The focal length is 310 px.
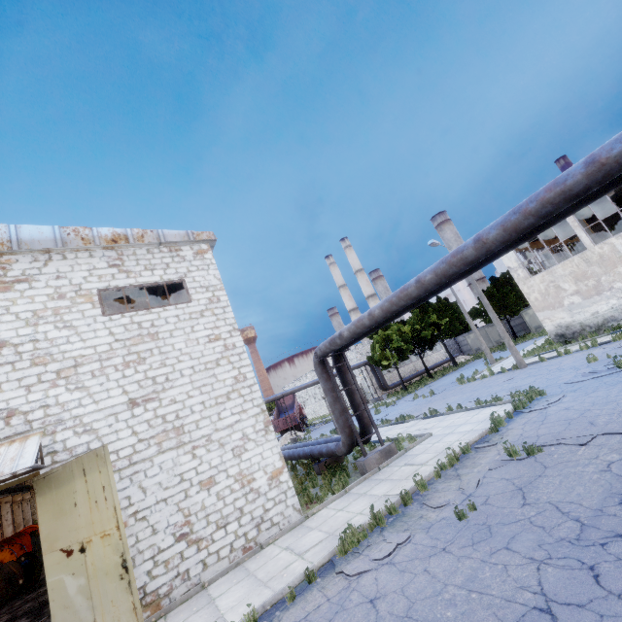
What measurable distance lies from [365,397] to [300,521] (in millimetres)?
34290

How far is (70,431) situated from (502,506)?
10.9 m

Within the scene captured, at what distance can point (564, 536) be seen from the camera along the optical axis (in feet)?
15.9

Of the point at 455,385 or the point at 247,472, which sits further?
the point at 455,385

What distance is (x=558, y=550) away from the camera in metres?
4.64

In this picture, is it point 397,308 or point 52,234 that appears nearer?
point 397,308

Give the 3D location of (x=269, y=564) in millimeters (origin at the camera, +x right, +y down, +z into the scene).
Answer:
(-1071, 6563, 8062)

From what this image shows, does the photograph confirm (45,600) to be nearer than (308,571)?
No

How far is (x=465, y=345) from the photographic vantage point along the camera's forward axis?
53125 millimetres

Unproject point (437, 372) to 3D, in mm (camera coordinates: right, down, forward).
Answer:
(17115, 8328, 41969)

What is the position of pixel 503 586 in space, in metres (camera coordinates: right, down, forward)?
(2.74, 3.91, 4.41)

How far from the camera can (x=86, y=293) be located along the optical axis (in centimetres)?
1034

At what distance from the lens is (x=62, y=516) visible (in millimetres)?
7426

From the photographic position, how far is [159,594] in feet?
26.7

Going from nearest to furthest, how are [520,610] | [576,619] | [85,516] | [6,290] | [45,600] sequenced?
[576,619] < [520,610] < [85,516] < [6,290] < [45,600]

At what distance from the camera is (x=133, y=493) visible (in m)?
8.76

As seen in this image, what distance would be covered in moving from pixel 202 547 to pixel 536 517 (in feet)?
27.9

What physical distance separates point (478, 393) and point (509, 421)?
7994 mm

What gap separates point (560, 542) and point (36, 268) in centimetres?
1455

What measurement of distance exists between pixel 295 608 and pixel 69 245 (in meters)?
12.0

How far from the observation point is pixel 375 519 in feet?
24.8

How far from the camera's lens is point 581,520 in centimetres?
505

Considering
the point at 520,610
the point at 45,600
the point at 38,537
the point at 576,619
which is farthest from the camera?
the point at 38,537
